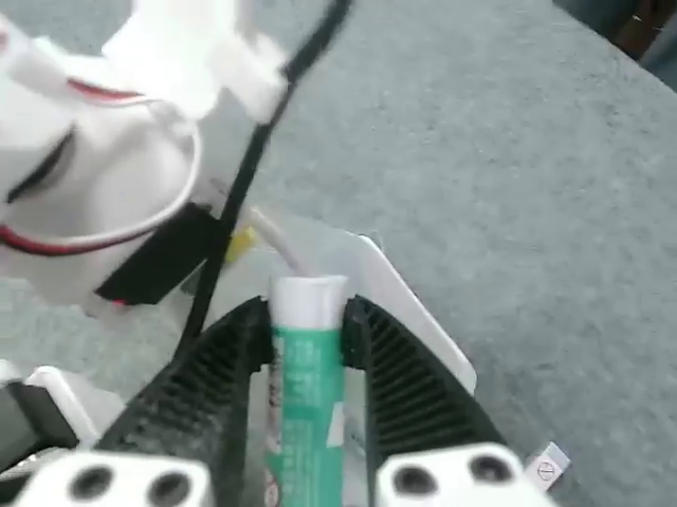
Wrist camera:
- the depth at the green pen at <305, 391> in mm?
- About 124 millimetres
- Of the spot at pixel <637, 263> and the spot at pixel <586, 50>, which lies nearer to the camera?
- The spot at pixel <637, 263>
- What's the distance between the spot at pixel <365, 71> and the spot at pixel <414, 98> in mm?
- About 51 millimetres
